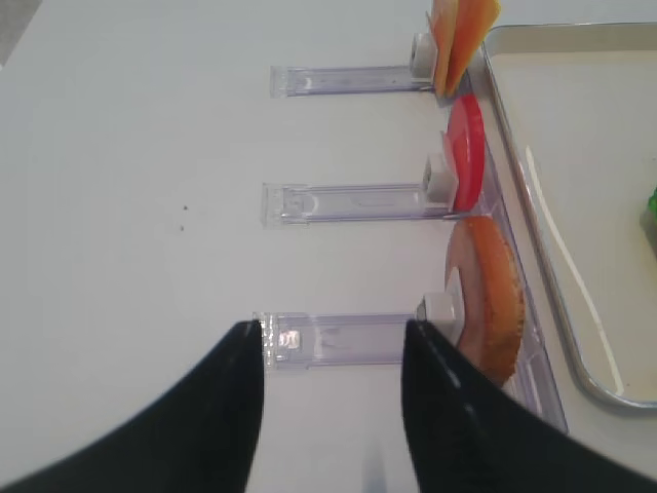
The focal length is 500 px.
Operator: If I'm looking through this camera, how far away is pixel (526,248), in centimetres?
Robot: 36.2
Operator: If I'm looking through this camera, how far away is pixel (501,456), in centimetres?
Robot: 6.6
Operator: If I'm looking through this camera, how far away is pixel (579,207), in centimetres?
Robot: 38.0
